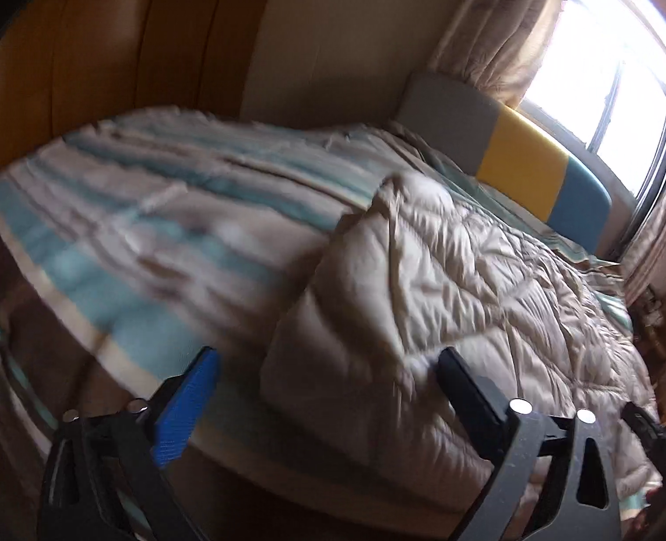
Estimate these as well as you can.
<question>Along the viewing direction, how far away is point (316, 196) in m? Round it.</question>
<answer>0.34 metres</answer>
<question>Along the viewing direction, how far away is point (386, 355) in m? Round it.</question>
<answer>0.11 metres</answer>
<question>Along the viewing direction, how far away is point (371, 353) in m? Round it.</question>
<answer>0.11 metres</answer>
